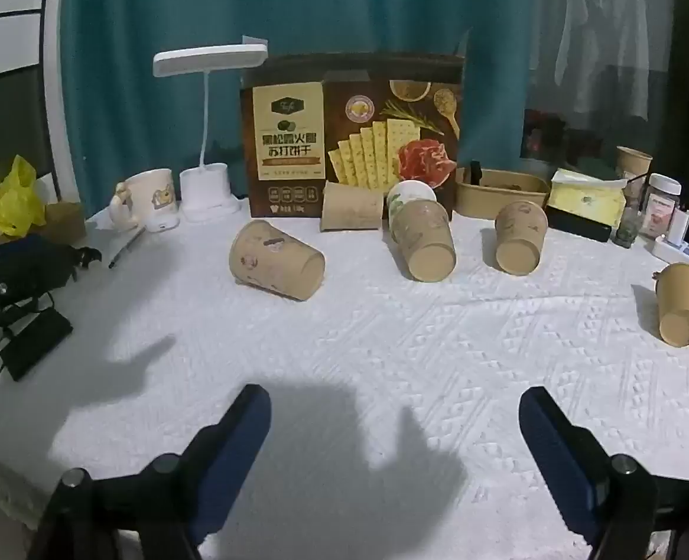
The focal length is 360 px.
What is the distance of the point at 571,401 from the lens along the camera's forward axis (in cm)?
23.8

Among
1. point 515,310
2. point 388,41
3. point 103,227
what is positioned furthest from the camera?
point 103,227

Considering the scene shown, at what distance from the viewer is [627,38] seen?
805 mm

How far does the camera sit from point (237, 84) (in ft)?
1.921

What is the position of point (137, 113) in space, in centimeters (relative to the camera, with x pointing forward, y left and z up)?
(62.0, 44.9, 35.0)

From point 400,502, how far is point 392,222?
13.54 inches

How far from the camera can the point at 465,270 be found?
1.376 ft

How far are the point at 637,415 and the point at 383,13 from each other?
67.1 centimetres

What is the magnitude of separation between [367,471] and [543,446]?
0.159 meters

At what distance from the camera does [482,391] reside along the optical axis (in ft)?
0.859

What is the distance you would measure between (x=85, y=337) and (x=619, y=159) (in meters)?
0.853

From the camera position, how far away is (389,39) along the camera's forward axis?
1.749 ft

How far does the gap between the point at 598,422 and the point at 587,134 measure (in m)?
1.270

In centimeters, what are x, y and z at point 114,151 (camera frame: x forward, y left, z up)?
(66.0, 52.7, 28.6)

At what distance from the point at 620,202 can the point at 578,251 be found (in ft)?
0.362

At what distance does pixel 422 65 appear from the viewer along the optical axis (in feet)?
1.423

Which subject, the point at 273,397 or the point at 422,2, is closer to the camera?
the point at 273,397

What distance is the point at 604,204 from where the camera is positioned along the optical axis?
17.23 inches

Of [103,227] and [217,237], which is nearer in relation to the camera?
[217,237]

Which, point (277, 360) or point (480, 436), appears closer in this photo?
point (480, 436)

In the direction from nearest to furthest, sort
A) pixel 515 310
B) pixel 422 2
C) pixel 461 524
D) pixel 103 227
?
pixel 461 524 → pixel 515 310 → pixel 422 2 → pixel 103 227

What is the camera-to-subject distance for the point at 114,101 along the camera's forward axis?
601 millimetres

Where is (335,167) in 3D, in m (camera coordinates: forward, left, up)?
(0.528, 0.015, 0.169)
